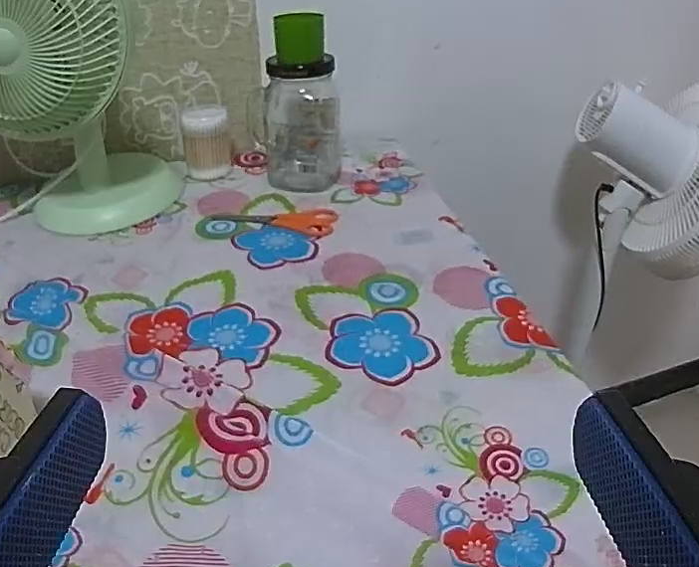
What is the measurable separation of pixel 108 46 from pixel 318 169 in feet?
0.855

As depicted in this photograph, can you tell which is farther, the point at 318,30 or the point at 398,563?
the point at 318,30

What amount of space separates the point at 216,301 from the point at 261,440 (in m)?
0.159

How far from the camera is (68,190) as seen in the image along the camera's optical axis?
0.617 m

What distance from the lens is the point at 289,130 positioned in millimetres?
612

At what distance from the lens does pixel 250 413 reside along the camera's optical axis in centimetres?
38.8

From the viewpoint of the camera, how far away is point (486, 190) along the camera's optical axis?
88.2 centimetres

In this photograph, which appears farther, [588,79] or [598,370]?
[598,370]

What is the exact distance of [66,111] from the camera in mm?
496

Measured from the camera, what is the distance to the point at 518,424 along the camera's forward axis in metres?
0.377

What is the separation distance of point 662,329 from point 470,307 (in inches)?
35.71

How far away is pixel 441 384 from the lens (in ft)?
1.344

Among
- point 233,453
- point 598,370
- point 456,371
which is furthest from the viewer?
point 598,370

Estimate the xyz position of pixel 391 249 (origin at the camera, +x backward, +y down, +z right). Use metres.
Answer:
(-0.557, -0.031, 0.038)

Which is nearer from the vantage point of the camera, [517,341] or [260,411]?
[260,411]

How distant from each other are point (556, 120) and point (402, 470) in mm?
664

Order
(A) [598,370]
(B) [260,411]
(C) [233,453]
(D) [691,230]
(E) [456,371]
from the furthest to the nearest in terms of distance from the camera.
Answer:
(A) [598,370], (D) [691,230], (E) [456,371], (B) [260,411], (C) [233,453]

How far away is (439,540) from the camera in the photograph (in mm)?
308

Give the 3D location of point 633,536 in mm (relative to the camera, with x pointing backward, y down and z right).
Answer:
(-88, 43, 47)

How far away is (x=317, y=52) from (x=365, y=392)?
0.357 meters

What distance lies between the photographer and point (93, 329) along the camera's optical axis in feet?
1.496

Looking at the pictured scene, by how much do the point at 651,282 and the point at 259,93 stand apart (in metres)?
0.824

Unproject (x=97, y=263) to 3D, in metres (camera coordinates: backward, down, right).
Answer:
(-0.541, -0.016, -0.236)
